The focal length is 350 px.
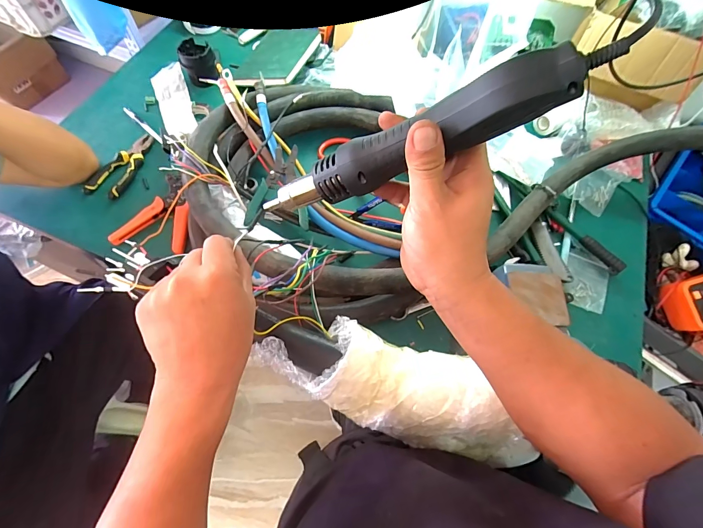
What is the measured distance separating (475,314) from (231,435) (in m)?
1.274

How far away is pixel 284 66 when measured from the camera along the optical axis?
780 mm

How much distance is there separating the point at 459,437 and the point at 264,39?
3.168 ft

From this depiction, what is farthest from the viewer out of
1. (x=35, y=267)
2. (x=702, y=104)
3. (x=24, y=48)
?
(x=24, y=48)

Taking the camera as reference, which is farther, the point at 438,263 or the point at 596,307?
the point at 596,307

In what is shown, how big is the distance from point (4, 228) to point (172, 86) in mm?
703

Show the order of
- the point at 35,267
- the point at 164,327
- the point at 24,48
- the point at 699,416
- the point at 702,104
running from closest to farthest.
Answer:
the point at 164,327, the point at 699,416, the point at 702,104, the point at 35,267, the point at 24,48

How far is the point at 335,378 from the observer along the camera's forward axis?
31.8cm

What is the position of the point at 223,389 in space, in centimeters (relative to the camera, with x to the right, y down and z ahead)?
(-8.9, 8.8, 24.6)

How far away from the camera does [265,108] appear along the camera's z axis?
692 mm

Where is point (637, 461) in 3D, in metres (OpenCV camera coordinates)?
(0.187, 0.129, 0.230)

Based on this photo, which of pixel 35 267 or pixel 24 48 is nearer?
pixel 35 267

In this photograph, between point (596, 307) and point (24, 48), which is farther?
point (24, 48)

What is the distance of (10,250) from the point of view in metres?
1.095

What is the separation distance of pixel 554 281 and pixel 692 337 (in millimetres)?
516

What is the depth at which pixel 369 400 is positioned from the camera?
32.7cm

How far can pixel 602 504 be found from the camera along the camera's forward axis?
264 mm

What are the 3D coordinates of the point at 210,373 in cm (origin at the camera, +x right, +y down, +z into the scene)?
(-9.6, 7.4, 23.8)

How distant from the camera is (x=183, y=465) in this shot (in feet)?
0.746

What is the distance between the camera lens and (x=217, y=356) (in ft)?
0.791

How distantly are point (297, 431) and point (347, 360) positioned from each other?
1.137 metres

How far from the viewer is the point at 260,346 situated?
13.94 inches

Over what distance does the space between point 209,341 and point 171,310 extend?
3.2cm
